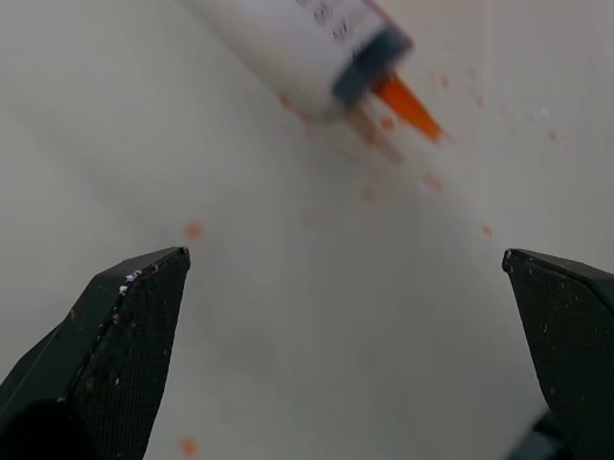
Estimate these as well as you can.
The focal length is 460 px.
How much distance separates the camera from pixel (495, 100)? (in cm) Digits only.
=> 20.3
Pixel (131, 225) vs pixel (367, 213), which is nearer the lens?
=> pixel (131, 225)
Could you estimate how far pixel (101, 152) is from the camera? (in cm) Digits only.
=> 12.8
Camera distance of pixel (347, 55)? (in cm) Digits only.
=> 17.2
